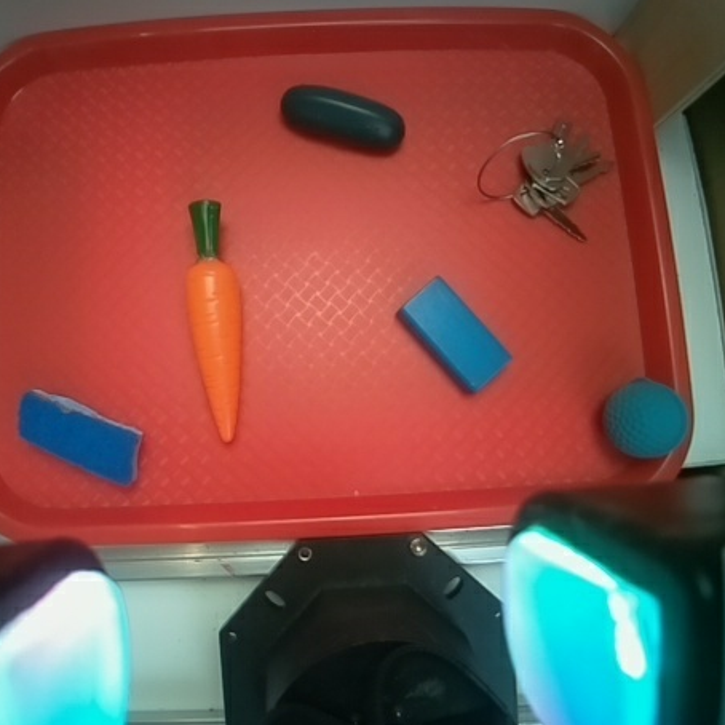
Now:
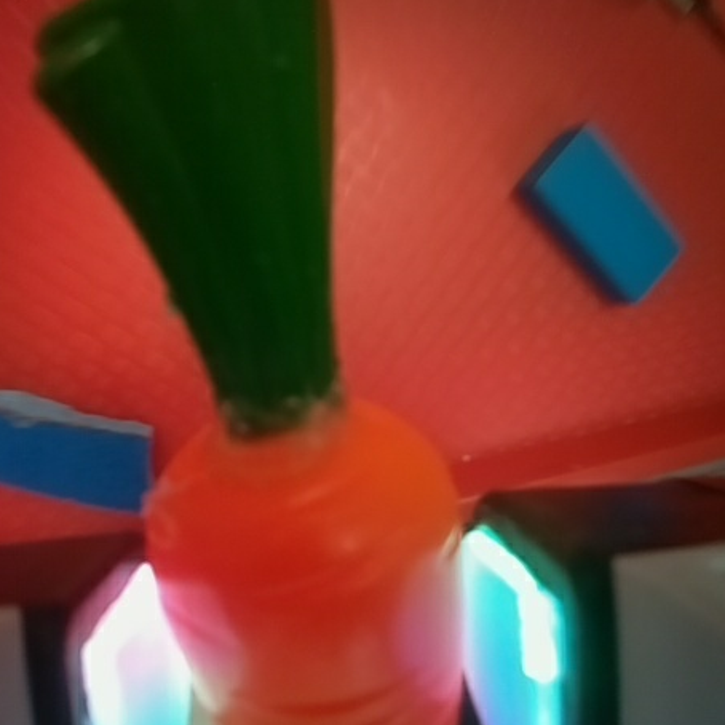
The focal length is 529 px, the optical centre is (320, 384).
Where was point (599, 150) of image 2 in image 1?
[448, 291]
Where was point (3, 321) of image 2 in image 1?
[71, 354]
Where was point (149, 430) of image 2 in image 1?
[140, 433]
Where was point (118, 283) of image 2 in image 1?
[143, 341]
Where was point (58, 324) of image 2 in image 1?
[102, 361]
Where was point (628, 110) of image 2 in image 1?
[481, 271]
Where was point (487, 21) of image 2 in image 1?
[385, 215]
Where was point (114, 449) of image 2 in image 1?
[115, 439]
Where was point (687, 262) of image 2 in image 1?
[530, 374]
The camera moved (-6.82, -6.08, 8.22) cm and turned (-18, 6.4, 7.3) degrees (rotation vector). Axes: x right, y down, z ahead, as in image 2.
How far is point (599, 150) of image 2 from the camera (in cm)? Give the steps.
In image 1: (448, 291)
Lens distortion: too large to triangulate
Depth by eye ~ 17.0 cm
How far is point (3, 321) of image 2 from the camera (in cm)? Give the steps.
In image 1: (71, 354)
Lens distortion: too large to triangulate
Depth by eye ~ 16.9 cm
